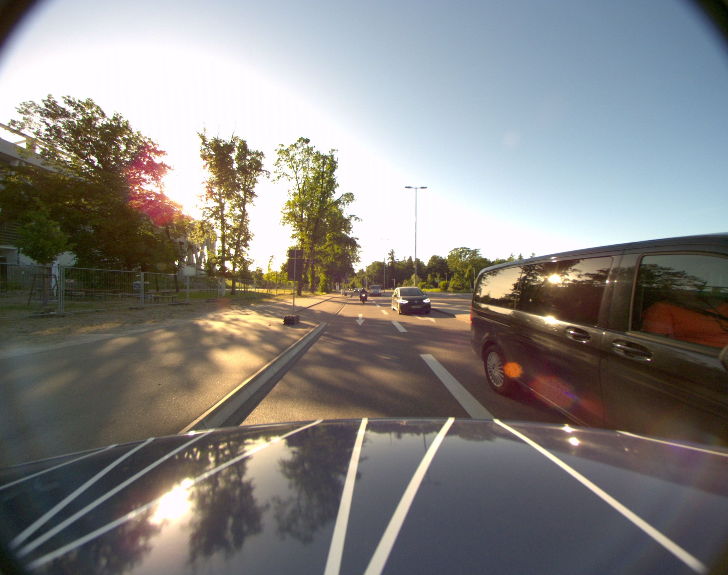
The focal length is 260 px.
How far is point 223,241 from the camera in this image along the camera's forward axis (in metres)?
28.5

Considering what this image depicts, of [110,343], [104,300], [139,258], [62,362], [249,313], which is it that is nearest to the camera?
[62,362]

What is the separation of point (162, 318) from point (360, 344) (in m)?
9.67

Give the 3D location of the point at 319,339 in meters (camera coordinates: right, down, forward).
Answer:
(-1.57, 1.67, 8.78)

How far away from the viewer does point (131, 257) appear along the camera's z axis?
85.0 feet

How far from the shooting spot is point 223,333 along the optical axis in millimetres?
8466

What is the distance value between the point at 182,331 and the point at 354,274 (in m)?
67.8

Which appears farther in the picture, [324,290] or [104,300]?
[324,290]

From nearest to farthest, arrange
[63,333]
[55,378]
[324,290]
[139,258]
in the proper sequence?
1. [55,378]
2. [63,333]
3. [139,258]
4. [324,290]

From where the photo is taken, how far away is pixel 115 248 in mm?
23759

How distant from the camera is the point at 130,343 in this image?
6.87 m

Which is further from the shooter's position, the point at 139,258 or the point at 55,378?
the point at 139,258

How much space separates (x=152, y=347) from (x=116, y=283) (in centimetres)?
2450

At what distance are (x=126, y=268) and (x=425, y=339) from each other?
31279 millimetres

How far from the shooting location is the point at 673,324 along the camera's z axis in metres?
1.96

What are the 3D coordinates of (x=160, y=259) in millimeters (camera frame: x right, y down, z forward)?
(-19155, -2897, 23854)

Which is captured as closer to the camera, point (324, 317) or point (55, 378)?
point (55, 378)

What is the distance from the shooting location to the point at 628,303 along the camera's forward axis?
78.1 inches

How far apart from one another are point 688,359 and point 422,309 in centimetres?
1263

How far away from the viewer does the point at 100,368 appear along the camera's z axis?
4781 mm

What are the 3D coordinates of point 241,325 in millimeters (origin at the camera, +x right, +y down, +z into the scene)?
(-4999, 1415, 10357)

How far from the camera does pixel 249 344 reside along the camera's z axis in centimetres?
698

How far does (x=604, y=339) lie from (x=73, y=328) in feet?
43.2
